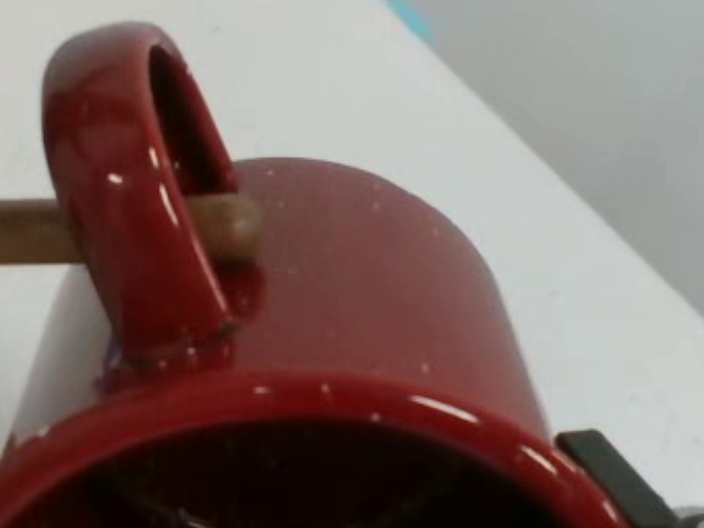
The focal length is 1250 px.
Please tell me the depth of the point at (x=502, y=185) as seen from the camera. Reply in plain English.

The point at (x=502, y=185) appears at a camera distance of 52.7 cm.

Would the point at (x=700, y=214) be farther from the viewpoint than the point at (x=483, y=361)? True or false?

true

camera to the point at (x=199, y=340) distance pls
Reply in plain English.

The depth of the point at (x=199, y=340) is 13.6 cm.

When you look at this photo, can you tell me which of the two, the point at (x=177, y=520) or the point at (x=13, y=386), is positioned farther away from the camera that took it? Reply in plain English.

Between the point at (x=177, y=520) and the point at (x=13, y=386), the object deeper in the scene is the point at (x=13, y=386).

